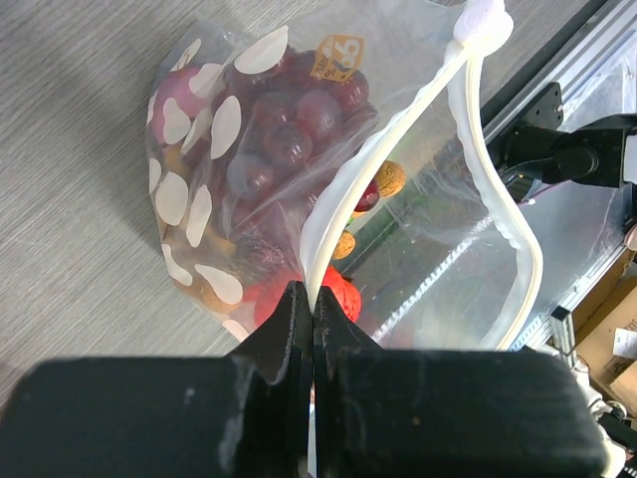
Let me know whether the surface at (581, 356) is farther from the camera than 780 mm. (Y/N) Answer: Y
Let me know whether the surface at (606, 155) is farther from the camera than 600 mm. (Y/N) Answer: N
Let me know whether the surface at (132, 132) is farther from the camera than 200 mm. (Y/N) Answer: Y
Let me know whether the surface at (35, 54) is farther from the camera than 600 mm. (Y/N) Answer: N
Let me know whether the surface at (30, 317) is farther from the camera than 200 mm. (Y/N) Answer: Y
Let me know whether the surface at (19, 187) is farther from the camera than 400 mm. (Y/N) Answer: N
